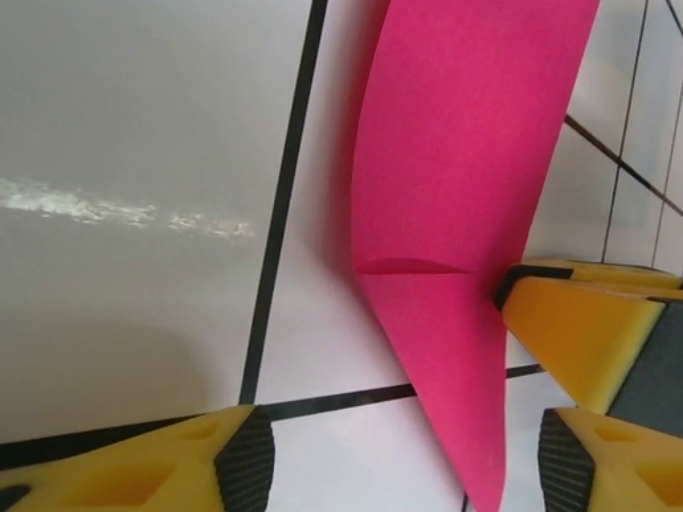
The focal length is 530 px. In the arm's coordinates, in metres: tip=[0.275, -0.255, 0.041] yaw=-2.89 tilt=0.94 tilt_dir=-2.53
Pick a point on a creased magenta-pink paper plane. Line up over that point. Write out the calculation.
Creased magenta-pink paper plane: pixel (494, 5)
Where the gripper would land: (291, 382)
Error right in the picture: about 0.065 m
Error up in the picture: about 0.088 m
Picture right, in the arm's axes = (cos(yaw), sin(yaw)) = (cos(-2.89), sin(-2.89)) = (-0.969, -0.249)
Picture up, in the arm's axes = (-sin(yaw), cos(yaw)) = (0.249, -0.969)
Move = error right * picture right + error up * picture up = 0.065 * (-0.969, -0.249) + 0.088 * (0.249, -0.969) = (-0.041, -0.101) m
Goal = tip + move = (0.275, -0.255) + (-0.041, -0.101) = (0.234, -0.356) m
Distance to move = sqrt((-0.041)^2 + (-0.101)^2) = 0.109 m
Lined up before the move (within 0.02 m)? 0.109 >= 0.02, so no
